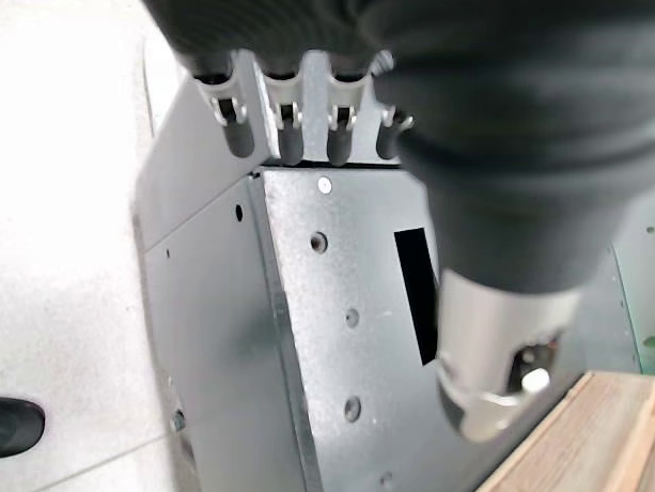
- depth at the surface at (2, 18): 20.0 in
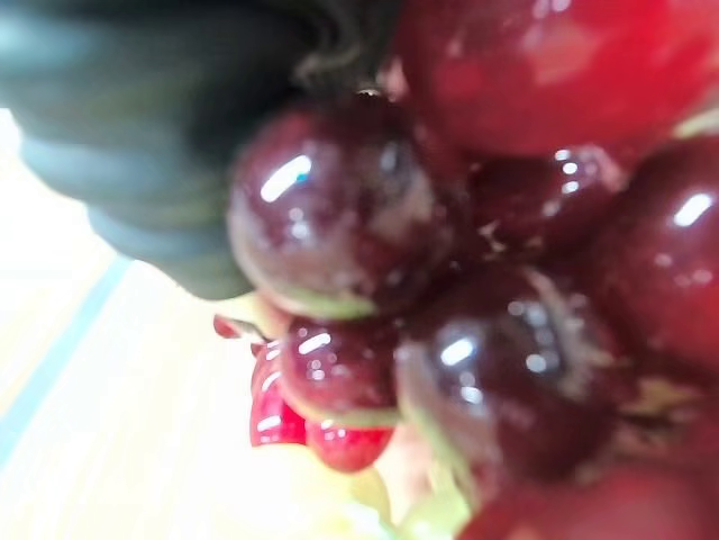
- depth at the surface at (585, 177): 2.5 in
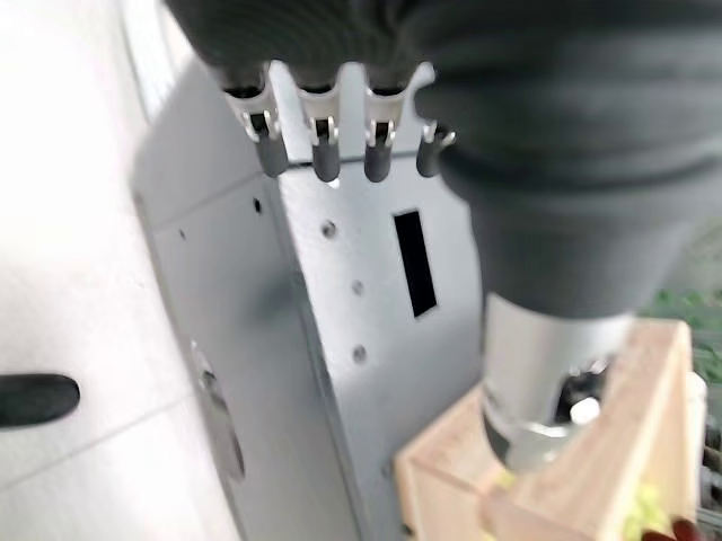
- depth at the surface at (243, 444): 18.4 in
